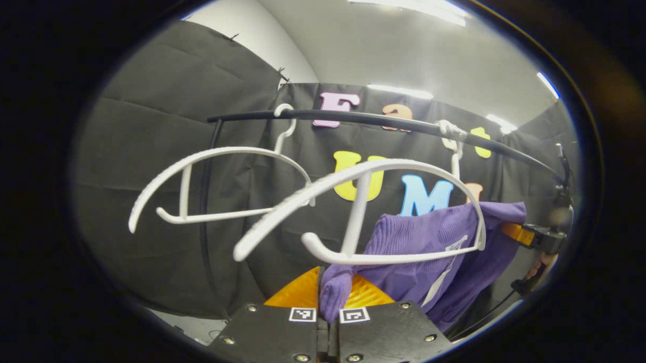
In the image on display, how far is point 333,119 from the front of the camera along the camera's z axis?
240 millimetres

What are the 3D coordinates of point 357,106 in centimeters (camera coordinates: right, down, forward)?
(24.9, -61.3, 109.0)

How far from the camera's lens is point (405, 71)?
6.494ft

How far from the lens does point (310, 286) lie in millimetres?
94

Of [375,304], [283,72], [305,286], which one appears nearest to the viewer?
[375,304]

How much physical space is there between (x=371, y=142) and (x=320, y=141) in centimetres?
33.1

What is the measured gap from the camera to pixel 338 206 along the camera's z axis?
985mm

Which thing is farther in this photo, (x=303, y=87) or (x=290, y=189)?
(x=303, y=87)

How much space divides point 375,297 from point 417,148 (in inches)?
43.75

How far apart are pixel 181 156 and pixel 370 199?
1.066m

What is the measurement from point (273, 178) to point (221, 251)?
61.7 cm

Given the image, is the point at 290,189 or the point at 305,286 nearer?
the point at 305,286

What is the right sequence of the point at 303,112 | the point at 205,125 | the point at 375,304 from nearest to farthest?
the point at 375,304, the point at 303,112, the point at 205,125

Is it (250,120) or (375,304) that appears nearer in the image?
(375,304)

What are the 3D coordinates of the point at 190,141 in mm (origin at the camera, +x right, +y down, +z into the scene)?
(-652, -222, 616)

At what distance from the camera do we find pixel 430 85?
207.4 centimetres

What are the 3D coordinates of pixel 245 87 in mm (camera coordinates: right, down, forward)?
(-530, -724, 890)

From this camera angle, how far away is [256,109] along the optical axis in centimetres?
101.8

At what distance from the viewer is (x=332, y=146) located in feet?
3.445

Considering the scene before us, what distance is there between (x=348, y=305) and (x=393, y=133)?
3.713 feet

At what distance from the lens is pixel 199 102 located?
2.003 feet

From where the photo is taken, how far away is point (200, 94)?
0.603 metres

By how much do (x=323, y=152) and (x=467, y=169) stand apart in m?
1.014
